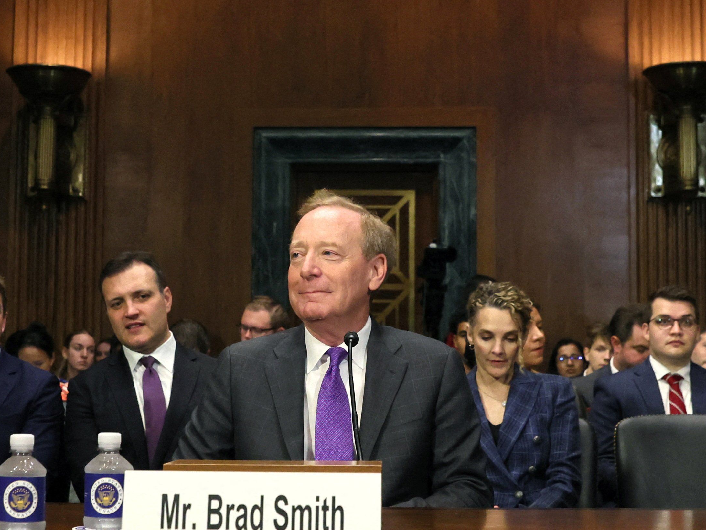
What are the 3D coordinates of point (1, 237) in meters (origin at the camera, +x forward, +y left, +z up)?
(7.80, 1.94, 0.15)

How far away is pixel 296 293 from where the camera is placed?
278 cm

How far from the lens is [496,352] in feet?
13.4

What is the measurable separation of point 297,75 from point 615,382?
3.53 m

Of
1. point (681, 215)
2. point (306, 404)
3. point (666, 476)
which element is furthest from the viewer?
point (681, 215)

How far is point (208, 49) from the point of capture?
779cm

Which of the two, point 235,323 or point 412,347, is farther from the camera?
point 235,323

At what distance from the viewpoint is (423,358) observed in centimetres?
283

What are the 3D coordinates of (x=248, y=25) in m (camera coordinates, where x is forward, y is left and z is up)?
(7.79, 0.58, 1.32)

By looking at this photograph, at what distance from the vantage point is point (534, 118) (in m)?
7.70

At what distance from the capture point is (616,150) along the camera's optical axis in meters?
7.65

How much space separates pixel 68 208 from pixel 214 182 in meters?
0.82

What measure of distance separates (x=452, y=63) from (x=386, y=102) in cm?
42

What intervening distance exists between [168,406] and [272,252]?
11.9 ft

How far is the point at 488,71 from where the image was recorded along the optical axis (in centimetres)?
773

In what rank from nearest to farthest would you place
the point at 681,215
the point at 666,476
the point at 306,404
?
the point at 306,404 → the point at 666,476 → the point at 681,215

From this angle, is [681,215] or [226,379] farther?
[681,215]

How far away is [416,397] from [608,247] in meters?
5.00

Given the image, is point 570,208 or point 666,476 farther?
point 570,208

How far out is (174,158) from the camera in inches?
306

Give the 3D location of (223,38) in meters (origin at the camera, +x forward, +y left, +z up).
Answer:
(7.79, 0.71, 1.24)

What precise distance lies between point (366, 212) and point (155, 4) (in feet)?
17.2

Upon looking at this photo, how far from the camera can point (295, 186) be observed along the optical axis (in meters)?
7.83
